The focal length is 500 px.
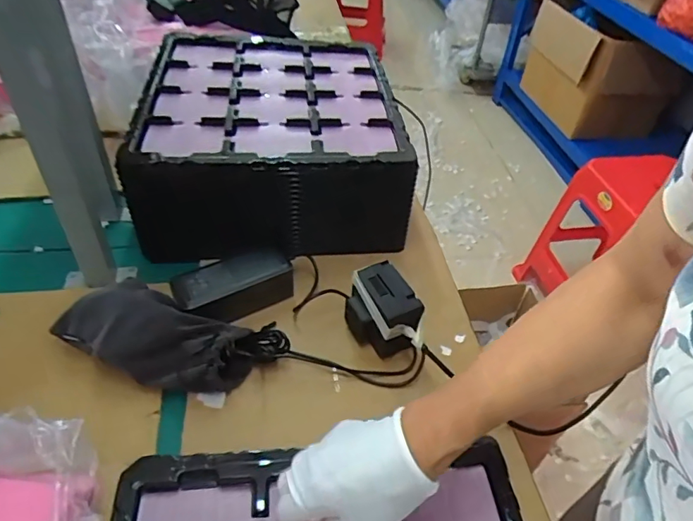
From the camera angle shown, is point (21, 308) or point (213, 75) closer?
point (21, 308)

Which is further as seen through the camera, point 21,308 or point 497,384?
point 21,308

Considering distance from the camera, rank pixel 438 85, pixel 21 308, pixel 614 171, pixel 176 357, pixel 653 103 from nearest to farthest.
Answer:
pixel 176 357 → pixel 21 308 → pixel 614 171 → pixel 653 103 → pixel 438 85

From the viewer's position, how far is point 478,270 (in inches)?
66.76

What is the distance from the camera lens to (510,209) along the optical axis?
6.296 feet

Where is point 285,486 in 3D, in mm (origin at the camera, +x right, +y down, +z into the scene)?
(-48, 178, 392)

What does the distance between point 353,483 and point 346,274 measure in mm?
321

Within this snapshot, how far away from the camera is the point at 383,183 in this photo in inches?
22.78

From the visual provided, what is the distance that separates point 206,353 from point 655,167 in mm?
1372

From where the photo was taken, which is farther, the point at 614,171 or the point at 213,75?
the point at 614,171

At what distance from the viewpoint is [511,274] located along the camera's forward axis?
169.9 cm

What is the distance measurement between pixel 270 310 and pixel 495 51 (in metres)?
2.336

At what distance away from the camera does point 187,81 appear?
2.288ft

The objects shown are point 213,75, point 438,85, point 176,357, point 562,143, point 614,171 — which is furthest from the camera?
point 438,85

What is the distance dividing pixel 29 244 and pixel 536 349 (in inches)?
24.03

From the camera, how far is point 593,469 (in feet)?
3.829

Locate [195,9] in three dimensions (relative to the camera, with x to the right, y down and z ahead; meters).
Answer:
(-0.291, -0.483, 0.973)

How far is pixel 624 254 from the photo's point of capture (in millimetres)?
366

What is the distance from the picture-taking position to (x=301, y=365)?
52.0 centimetres

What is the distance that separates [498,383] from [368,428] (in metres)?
0.110

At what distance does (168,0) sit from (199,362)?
2.669 feet

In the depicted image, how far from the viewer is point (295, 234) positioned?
0.598 m

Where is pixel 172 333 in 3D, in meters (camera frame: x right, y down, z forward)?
(-0.171, 0.072, 0.491)
